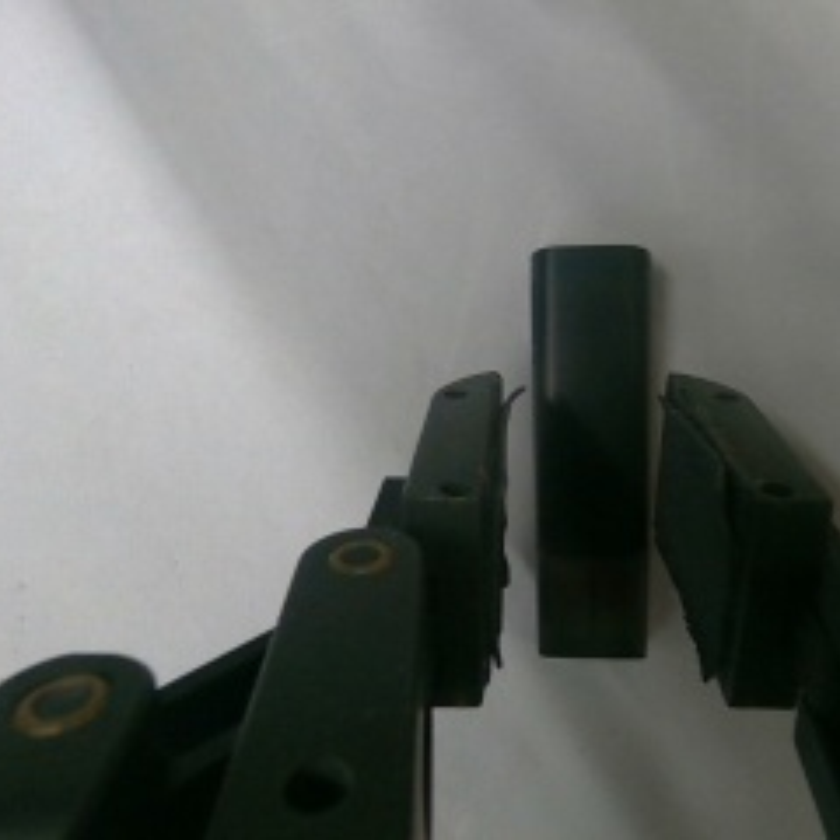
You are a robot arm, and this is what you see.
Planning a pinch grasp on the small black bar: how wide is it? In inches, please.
0.6
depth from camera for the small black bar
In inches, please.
4.4
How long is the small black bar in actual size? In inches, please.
2.4
